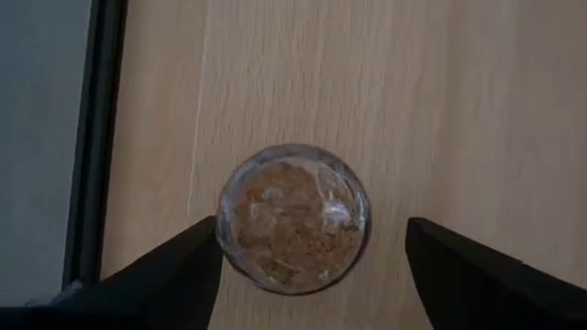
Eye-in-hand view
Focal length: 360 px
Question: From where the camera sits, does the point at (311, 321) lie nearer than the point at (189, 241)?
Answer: Nope

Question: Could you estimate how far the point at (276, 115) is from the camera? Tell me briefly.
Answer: 14.3 cm from the camera.

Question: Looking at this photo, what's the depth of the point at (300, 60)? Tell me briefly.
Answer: Maybe 14.4 cm.

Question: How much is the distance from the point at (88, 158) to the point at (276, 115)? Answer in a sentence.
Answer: It's about 20.2 cm.

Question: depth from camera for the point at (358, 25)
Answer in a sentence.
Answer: It's 14.4 cm away.

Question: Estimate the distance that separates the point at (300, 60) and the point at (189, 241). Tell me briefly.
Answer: approx 8.8 cm

